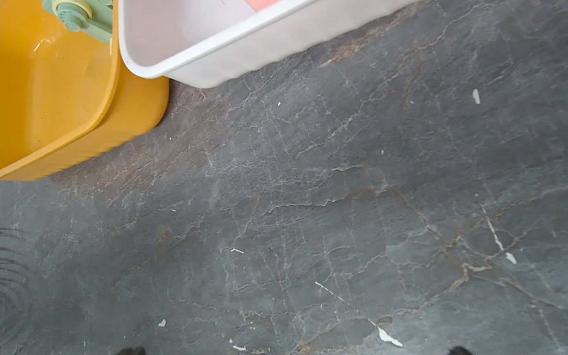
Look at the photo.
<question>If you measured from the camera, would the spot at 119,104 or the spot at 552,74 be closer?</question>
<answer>The spot at 552,74.</answer>
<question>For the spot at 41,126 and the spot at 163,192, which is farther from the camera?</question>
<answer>The spot at 41,126.</answer>
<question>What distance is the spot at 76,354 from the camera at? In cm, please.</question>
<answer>37.8 centimetres.</answer>
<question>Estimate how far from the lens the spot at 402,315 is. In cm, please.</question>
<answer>19.1 centimetres.</answer>
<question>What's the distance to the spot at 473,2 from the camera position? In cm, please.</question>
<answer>19.2 centimetres.</answer>
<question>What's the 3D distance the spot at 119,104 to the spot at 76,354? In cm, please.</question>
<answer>30.0 centimetres.</answer>
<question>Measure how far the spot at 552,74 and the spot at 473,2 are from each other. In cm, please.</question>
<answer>6.3 centimetres.</answer>
